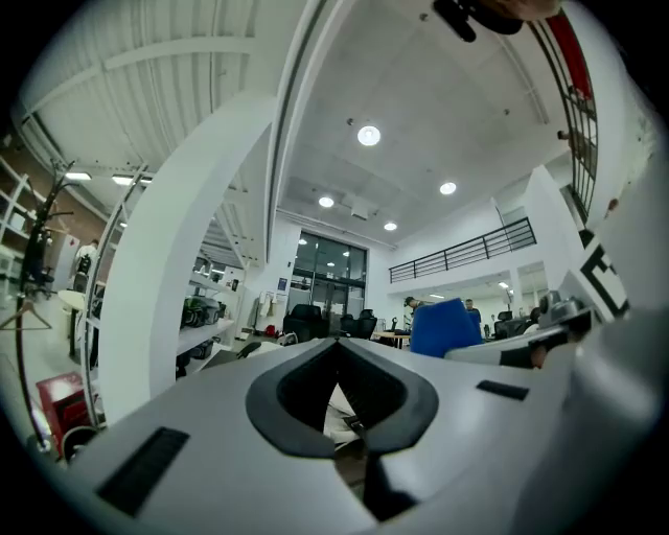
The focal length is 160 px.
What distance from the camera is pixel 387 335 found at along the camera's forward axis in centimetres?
310.8

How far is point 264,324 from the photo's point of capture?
195.82 inches

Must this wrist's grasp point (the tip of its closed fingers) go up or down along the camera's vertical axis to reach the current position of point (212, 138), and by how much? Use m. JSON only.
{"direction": "up", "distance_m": 0.617}

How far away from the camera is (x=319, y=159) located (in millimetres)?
4733

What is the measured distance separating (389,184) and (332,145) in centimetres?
242.6

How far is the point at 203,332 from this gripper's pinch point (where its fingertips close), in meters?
1.53

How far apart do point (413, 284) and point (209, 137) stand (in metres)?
6.87

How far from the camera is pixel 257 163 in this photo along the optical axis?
1.38 metres

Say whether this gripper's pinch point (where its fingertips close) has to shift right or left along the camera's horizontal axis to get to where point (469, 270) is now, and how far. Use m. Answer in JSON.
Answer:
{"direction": "right", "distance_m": 4.268}

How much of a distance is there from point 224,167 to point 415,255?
708.7 cm

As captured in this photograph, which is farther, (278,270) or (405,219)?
(405,219)

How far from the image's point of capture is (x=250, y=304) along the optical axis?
4.99 m

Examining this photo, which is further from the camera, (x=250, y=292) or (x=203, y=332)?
(x=250, y=292)

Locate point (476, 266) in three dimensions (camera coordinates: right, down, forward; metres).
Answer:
(4.379, 0.167, 3.907)

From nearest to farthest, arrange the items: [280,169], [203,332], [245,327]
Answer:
[203,332] < [280,169] < [245,327]

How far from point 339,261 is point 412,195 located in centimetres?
409.8

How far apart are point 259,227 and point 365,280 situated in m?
5.47

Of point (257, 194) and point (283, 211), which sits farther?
point (283, 211)

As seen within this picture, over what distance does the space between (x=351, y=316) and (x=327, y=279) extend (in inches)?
84.46

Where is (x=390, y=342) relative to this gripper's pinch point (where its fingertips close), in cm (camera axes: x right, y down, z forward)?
(145.8, 206.6, 363.1)

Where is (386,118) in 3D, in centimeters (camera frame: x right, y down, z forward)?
(137.5, -381.1, 321.3)

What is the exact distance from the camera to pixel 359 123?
348.4cm

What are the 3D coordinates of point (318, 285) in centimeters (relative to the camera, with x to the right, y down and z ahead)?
(-66.6, 99.6, 640.4)

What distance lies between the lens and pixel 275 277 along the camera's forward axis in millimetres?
5574

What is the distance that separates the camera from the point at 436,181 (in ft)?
15.10

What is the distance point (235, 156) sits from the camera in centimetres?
63.9

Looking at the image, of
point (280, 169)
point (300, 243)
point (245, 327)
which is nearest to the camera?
point (280, 169)
